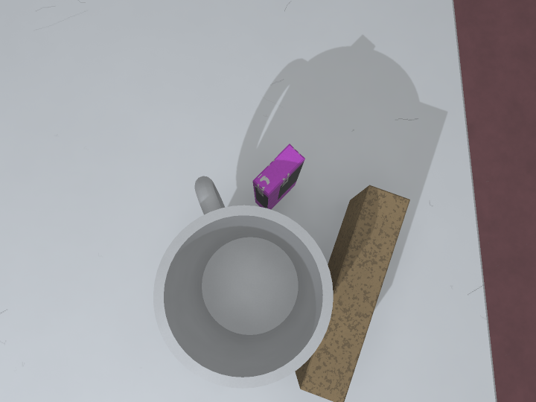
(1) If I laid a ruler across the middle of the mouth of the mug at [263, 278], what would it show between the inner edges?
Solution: Roughly 3 inches.
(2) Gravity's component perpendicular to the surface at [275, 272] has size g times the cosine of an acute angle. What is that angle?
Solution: Roughly 0 degrees.
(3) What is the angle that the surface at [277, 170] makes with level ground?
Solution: Roughly 0 degrees.
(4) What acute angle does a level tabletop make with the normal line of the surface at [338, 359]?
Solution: Roughly 90 degrees.
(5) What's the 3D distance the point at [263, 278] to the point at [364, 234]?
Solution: Roughly 4 inches.
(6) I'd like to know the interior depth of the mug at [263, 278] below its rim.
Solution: Roughly 4 inches.
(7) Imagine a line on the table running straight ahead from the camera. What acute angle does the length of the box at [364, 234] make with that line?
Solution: Roughly 16 degrees.
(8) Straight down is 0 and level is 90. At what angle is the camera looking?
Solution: Roughly 8 degrees.
